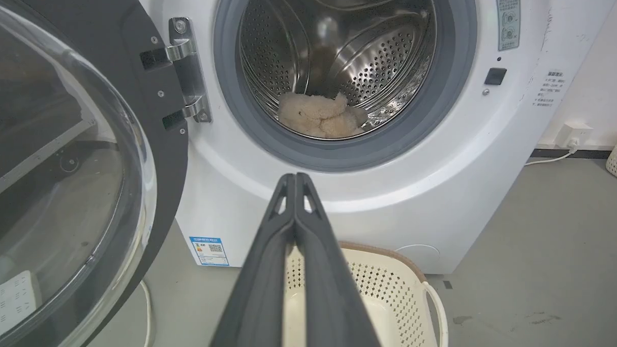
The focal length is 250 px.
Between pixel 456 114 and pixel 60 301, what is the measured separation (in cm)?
53.6

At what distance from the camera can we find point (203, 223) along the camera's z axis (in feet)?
1.64

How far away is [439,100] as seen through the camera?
0.35 metres

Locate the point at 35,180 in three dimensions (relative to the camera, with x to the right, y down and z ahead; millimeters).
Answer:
(-259, 7, 217)

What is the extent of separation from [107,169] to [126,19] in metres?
0.15

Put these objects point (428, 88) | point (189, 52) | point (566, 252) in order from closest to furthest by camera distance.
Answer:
point (189, 52) < point (428, 88) < point (566, 252)

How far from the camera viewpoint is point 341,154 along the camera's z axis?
0.43 meters

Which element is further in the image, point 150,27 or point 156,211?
point 156,211

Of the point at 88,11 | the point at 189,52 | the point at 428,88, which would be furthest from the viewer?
the point at 428,88

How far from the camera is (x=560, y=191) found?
858mm

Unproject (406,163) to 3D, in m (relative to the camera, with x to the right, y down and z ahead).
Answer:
(0.163, -0.016, 0.418)

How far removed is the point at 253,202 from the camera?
459 millimetres

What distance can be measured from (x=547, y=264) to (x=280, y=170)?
2.473ft

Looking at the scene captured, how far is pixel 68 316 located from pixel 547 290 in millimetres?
898

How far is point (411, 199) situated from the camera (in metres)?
0.44

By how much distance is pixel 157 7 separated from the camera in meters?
0.28

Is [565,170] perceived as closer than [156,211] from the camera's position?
No

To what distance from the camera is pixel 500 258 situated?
0.66 m

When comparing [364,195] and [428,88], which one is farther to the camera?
[364,195]

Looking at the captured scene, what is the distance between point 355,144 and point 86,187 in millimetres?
387

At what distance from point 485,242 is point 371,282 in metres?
0.40

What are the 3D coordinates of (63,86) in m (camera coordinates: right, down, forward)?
(-0.193, -0.068, 0.180)

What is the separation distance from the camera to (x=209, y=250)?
55.9cm
